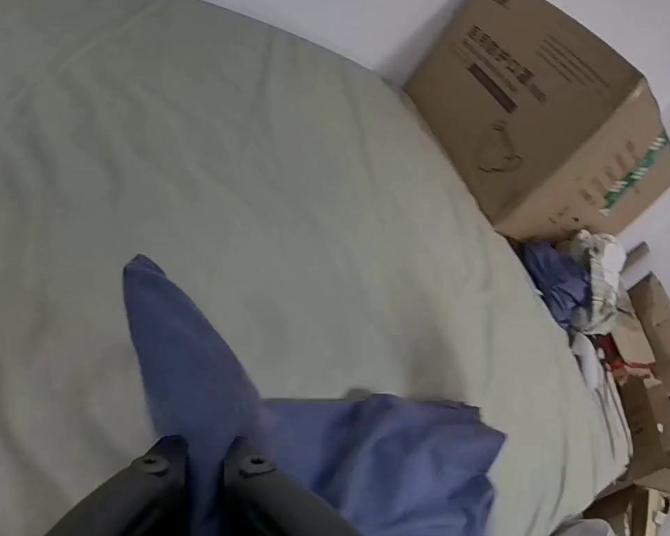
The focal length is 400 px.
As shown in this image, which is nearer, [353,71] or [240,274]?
[240,274]

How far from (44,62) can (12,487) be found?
51.9cm

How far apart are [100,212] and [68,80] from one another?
239 millimetres

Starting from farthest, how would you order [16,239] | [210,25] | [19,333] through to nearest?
[210,25]
[16,239]
[19,333]

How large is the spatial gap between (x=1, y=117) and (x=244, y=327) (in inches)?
13.76

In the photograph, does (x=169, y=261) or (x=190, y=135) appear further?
(x=190, y=135)

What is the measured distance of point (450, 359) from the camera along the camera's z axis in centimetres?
50.2

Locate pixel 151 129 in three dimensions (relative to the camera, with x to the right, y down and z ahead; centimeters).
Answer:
(-21.0, -17.0, 41.6)

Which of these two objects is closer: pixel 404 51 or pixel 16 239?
pixel 16 239

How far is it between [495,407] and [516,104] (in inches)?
27.94

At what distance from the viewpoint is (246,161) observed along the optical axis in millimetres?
481

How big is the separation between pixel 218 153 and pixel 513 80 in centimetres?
80.3

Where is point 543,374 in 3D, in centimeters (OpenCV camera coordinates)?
(39.3, 18.5, 66.3)

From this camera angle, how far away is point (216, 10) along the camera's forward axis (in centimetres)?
80.8

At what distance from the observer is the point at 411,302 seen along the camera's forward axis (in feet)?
1.690

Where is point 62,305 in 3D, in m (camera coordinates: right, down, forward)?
(-0.203, 0.029, 0.246)

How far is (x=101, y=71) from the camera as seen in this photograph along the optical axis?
16.98 inches

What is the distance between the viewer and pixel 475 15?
0.986 m

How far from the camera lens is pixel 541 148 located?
0.811 metres

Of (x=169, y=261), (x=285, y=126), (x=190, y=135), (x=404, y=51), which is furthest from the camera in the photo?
(x=404, y=51)

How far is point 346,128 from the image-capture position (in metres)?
0.720

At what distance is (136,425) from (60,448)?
5.7 centimetres

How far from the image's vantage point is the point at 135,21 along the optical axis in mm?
571
